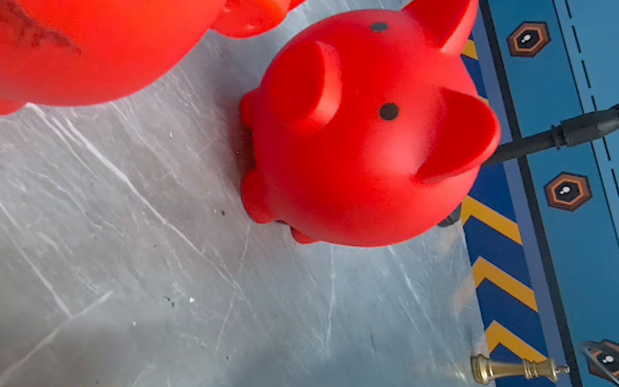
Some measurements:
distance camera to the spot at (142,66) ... 0.111 m
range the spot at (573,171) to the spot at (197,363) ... 0.672 m
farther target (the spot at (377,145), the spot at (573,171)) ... the spot at (573,171)
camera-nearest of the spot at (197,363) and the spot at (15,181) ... the spot at (15,181)
